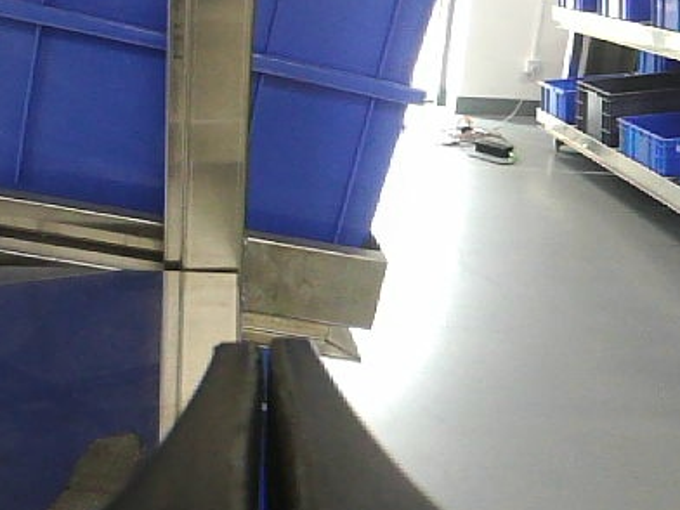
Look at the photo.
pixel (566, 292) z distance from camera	3010 mm.
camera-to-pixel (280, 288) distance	748 mm.
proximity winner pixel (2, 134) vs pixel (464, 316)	Pixel (2, 134).
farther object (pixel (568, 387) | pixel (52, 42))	Pixel (568, 387).
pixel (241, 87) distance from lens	627 mm.
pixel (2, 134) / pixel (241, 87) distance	233 mm.
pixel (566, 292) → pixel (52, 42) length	2548 mm.
